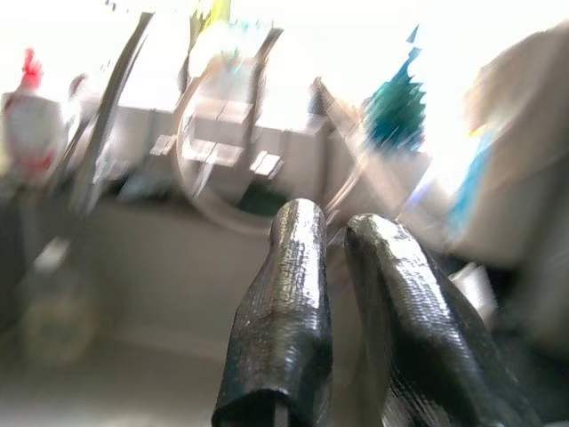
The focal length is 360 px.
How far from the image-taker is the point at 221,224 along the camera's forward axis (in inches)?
20.00

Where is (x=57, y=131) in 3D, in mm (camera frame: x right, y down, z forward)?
(-329, -111, 505)

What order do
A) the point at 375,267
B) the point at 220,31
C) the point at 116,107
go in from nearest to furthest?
the point at 375,267 < the point at 116,107 < the point at 220,31

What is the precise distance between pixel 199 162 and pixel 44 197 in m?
0.25

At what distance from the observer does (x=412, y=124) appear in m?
0.34

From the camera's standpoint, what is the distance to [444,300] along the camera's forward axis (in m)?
0.06

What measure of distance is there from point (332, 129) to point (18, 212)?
47.4cm

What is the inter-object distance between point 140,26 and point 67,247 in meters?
0.32

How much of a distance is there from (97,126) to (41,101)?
0.846 ft

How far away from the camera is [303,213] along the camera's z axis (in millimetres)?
89

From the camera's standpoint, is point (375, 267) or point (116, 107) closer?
point (375, 267)

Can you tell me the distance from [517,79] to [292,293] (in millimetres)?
385

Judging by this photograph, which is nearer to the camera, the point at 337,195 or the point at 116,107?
the point at 116,107

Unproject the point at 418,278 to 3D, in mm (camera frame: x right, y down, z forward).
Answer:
(24, 13, 65)

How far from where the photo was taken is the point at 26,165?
51.0cm

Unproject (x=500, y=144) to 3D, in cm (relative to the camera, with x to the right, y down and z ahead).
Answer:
(21.0, -6.3, 34.7)

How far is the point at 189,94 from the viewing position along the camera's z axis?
47.1 centimetres

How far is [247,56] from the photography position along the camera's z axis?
46.2cm

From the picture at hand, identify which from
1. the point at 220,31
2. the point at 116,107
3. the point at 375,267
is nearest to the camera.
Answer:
the point at 375,267

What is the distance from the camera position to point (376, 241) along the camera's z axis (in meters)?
0.08

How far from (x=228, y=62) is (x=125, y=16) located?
189 mm

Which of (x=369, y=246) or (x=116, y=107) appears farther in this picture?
(x=116, y=107)

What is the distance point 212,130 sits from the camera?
1.678ft
